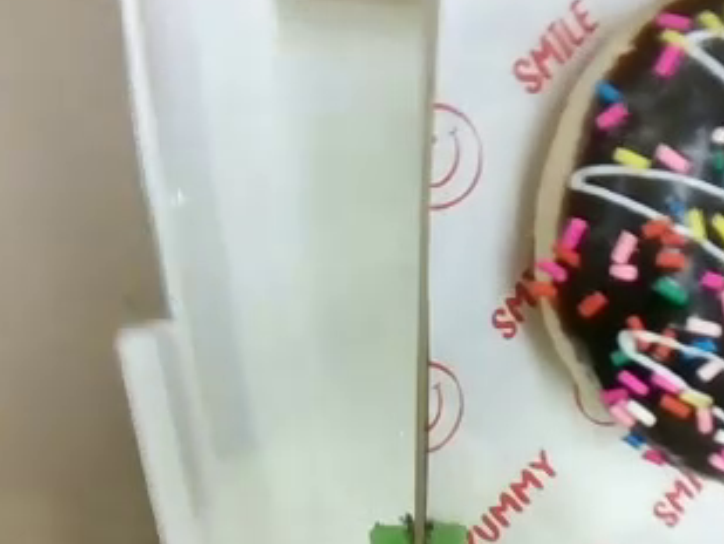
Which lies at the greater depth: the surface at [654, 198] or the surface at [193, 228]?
surface at [193, 228]
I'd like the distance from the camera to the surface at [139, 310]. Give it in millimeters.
237
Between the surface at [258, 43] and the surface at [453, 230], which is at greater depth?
surface at [258, 43]
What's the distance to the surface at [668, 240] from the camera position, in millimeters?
115
